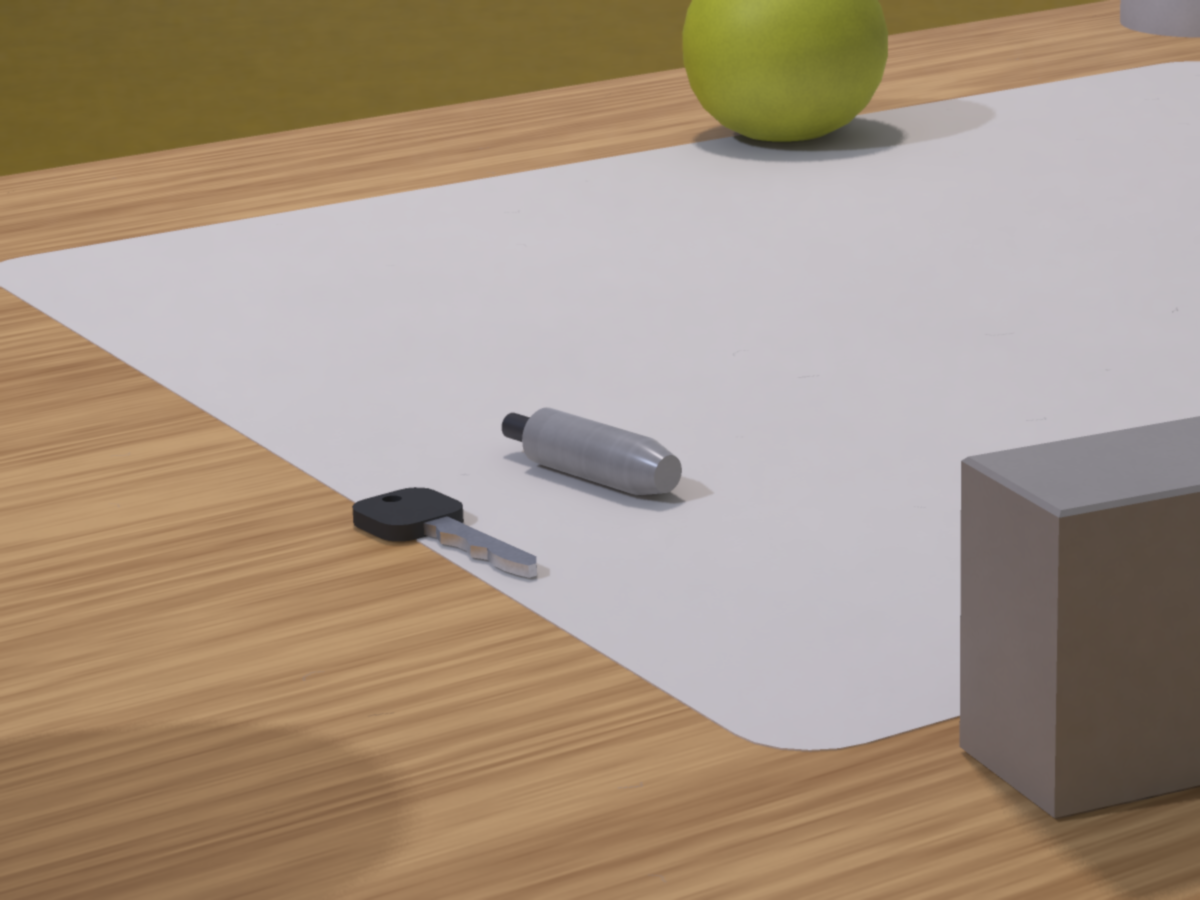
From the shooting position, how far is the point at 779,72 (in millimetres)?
869

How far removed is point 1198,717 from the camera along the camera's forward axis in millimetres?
464

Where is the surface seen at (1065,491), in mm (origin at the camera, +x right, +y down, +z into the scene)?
(70, 6, 451)

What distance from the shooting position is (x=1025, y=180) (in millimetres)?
845

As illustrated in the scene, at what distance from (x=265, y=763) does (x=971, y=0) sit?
411.2 centimetres

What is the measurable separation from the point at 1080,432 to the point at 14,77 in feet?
12.141

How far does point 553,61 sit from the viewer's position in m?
4.161

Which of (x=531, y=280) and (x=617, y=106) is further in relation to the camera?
(x=617, y=106)

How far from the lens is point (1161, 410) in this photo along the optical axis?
646 millimetres

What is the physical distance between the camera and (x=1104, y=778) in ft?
1.510

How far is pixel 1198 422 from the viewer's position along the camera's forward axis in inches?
18.90

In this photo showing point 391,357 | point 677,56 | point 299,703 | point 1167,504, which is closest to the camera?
point 1167,504

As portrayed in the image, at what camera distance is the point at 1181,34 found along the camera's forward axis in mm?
1033

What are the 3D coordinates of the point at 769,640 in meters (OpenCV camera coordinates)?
(0.030, 0.034, 0.531)

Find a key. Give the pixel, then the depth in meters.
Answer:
(438, 522), 0.586 meters

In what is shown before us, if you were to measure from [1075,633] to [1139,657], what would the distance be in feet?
0.042

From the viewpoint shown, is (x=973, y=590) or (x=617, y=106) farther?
(x=617, y=106)

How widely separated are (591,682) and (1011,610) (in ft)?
0.284
